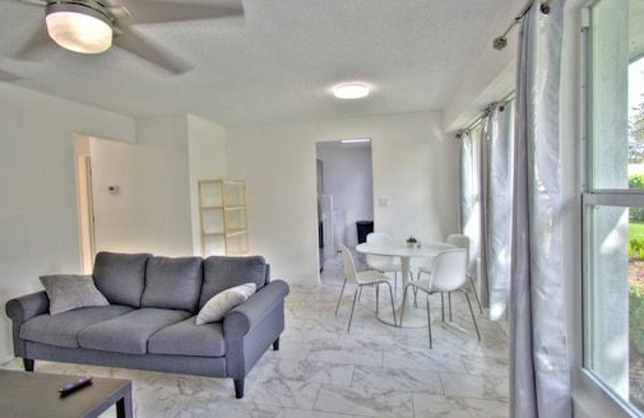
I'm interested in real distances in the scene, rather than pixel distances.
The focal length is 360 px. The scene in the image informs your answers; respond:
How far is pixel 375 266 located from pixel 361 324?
69cm

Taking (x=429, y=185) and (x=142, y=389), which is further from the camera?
(x=429, y=185)

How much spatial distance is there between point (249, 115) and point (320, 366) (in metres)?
3.25

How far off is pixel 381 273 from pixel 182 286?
204 cm

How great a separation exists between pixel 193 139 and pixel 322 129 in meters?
1.77

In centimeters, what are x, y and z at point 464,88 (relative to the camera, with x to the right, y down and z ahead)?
(133, -112, 336)

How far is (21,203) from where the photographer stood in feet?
10.4

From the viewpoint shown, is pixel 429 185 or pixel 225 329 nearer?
pixel 225 329

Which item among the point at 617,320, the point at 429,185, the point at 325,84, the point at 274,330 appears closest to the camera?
the point at 617,320

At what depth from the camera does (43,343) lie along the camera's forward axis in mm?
2516

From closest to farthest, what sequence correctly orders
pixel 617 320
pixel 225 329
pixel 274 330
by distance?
pixel 617 320 < pixel 225 329 < pixel 274 330

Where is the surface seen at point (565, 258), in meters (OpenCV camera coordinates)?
(1.07, 0.21, 1.60)

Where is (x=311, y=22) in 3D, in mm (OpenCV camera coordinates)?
(-63, -1122, 2137)

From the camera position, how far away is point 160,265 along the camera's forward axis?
3.04m

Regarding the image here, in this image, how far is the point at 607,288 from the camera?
5.10 ft

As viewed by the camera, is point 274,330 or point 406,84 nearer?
point 274,330

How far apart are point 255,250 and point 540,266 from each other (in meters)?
4.42

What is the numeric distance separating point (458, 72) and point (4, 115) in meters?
3.97

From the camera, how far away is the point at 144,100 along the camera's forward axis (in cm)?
375

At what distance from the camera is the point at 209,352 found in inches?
90.2

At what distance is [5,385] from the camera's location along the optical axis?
5.59 ft

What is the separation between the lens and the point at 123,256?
3149 millimetres

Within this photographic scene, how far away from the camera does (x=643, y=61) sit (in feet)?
4.31
